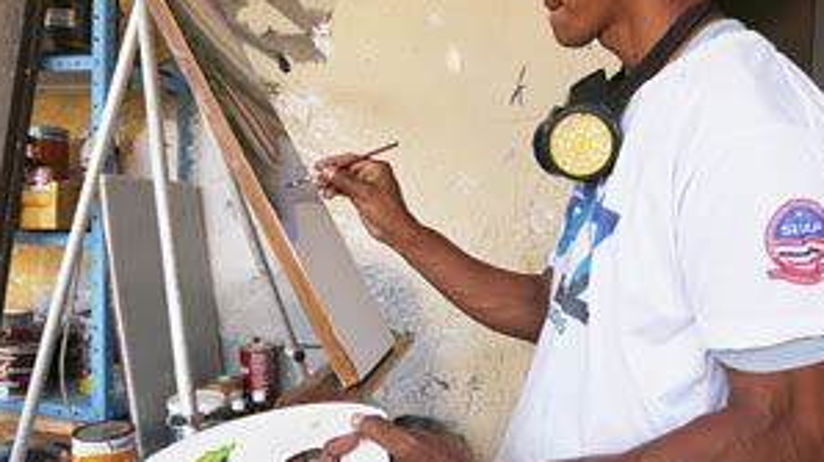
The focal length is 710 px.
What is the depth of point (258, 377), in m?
1.652
